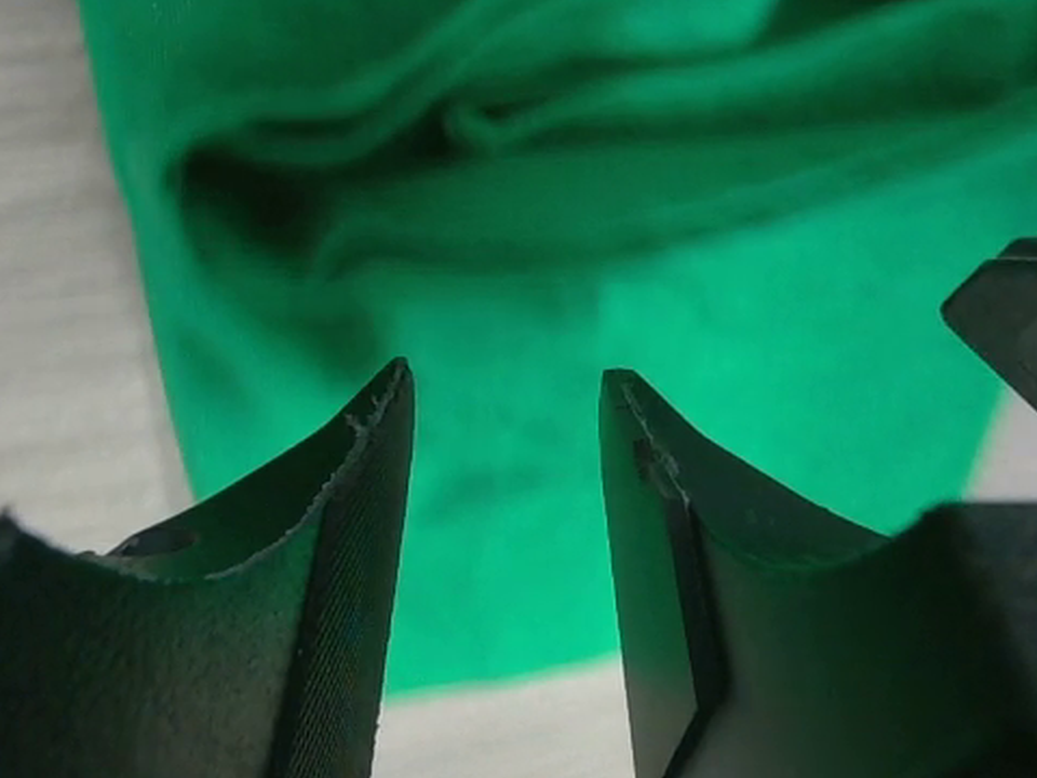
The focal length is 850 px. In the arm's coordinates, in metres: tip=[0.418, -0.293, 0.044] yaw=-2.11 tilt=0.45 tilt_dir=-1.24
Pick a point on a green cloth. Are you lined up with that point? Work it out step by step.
Green cloth: at (526, 70)
Where the gripper would land: (486, 321)
Error right in the image ≈ 0.003 m
Error up in the image ≈ 0.053 m
Image right, in the arm's axes = (cos(yaw), sin(yaw)) = (cos(-2.11), sin(-2.11)) = (-0.513, -0.858)
Image up, in the arm's axes = (-sin(yaw), cos(yaw)) = (0.858, -0.513)
Move = error right * image right + error up * image up = 0.003 * (-0.513, -0.858) + 0.053 * (0.858, -0.513) = (0.044, -0.030) m
New position = tip + move = (0.418, -0.293) + (0.044, -0.030) = (0.462, -0.323) m
Length of the move = sqrt(0.044^2 + (-0.030)^2) = 0.053 m
Lined up (within 0.02 m)? 0.053 >= 0.02, so no
